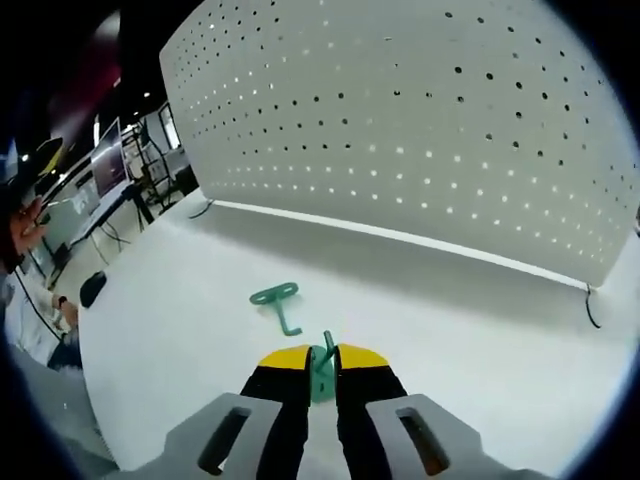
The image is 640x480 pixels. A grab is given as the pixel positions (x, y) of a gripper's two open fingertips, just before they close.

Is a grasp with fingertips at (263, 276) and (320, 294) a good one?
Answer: No

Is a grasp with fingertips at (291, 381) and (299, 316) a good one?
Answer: No

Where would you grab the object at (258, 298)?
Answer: [[247, 309], [307, 293]]

